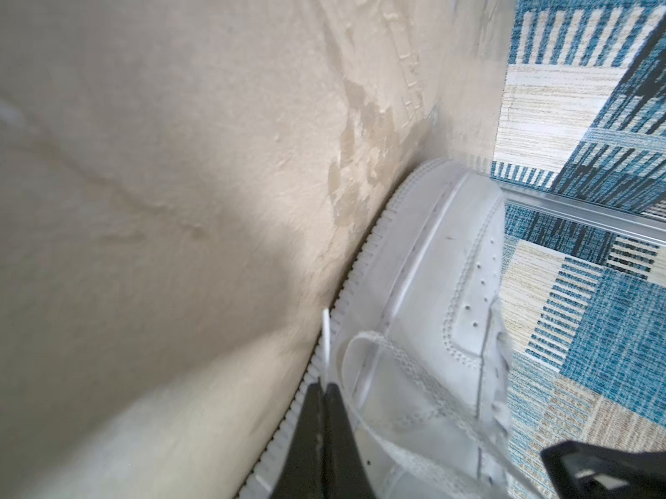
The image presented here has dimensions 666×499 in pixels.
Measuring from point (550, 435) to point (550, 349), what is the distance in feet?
0.49

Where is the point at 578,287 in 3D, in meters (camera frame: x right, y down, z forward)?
(0.493, 0.071, 0.581)

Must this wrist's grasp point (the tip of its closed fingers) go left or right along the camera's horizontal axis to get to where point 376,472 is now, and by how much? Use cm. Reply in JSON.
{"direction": "right", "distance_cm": 2.0}

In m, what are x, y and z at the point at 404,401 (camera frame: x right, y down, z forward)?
(0.028, 0.057, 0.115)

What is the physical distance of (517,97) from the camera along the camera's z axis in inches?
15.55

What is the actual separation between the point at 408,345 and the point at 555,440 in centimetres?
66.6

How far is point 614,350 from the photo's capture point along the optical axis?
54.5 centimetres

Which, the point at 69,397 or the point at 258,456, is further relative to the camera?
the point at 258,456

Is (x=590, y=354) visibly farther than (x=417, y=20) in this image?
Yes

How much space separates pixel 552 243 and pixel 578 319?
0.481 ft

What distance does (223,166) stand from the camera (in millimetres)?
62

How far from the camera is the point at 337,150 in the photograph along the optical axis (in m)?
0.10

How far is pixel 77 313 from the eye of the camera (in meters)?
0.05

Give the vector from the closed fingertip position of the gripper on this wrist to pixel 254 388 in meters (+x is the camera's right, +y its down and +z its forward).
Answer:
(-0.026, 0.002, 0.013)

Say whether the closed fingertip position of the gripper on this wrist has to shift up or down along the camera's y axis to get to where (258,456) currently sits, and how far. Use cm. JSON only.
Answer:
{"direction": "down", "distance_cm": 4.5}

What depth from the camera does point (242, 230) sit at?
0.241 feet

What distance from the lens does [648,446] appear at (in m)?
0.51

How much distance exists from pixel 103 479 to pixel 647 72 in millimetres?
498

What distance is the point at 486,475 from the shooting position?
0.11 metres

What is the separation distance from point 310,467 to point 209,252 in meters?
0.05

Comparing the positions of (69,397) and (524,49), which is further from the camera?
(524,49)

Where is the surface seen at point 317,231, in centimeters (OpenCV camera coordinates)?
(-0.6, -0.7, 10.5)

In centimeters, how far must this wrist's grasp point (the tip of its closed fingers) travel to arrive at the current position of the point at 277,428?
6.1

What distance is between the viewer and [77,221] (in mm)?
44

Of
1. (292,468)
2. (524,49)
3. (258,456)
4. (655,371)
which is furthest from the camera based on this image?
(655,371)

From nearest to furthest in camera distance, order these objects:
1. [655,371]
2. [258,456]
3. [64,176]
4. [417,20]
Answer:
[64,176] < [417,20] < [258,456] < [655,371]

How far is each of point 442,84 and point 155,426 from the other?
19.1 centimetres
